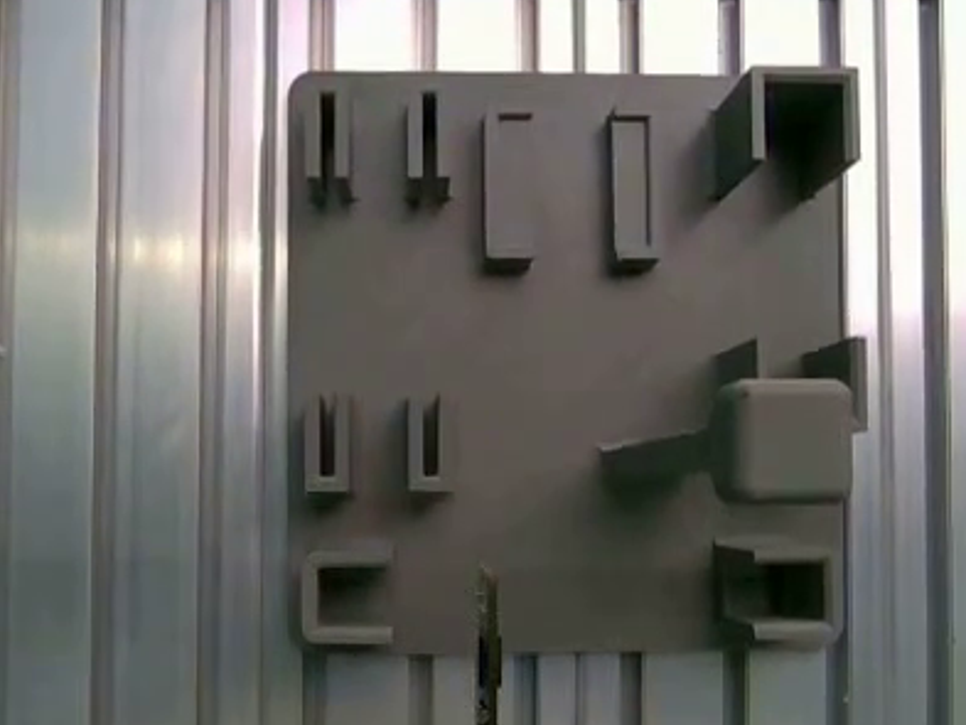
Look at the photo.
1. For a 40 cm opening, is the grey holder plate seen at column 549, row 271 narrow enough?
Yes.
